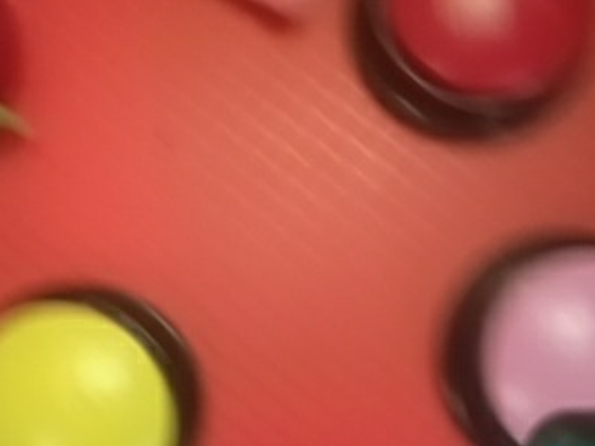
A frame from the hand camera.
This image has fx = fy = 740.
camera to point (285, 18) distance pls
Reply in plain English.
The camera is 27.3cm from point (285, 18).
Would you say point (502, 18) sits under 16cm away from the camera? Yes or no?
no
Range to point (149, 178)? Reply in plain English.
That's 26.5cm.
